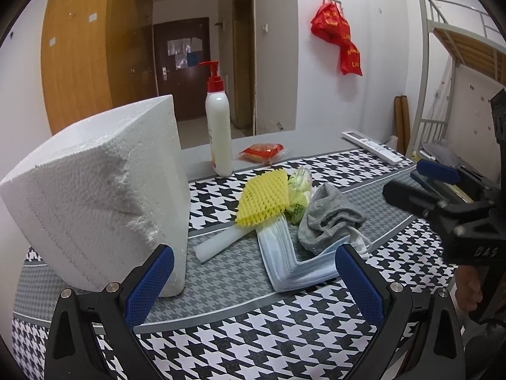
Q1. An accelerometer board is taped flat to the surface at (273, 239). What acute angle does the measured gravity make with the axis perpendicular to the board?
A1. Approx. 34°.

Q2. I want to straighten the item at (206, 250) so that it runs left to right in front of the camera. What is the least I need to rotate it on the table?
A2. Approx. 39°.

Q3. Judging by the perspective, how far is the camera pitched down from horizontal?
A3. Approx. 37°.

